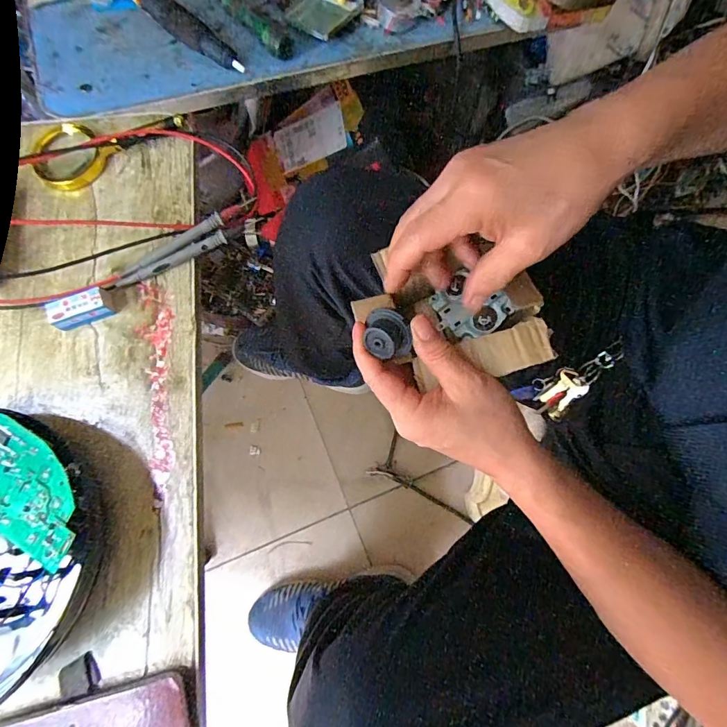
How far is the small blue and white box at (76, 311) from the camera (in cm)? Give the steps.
Edge pixels: (47, 321), (113, 298)
Actual size ~ 6.3 cm
Size in the image = sqrt((113 - 47)**2 + (321 - 298)**2) = 70 px
Focal length ~ 410 px
Distance from the camera = focal length * actual size / size in the image = 410 * 6.3 / 70 = 36.9 cm
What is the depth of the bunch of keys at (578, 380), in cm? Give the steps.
Edge pixels: (540, 412), (620, 341)
Actual size ~ 11.2 cm
Size in the image = sqrt((620 - 540)**2 + (412 - 341)**2) = 107 px
Distance from the camera = focal length * actual size / size in the image = 410 * 11.2 / 107 = 42.9 cm
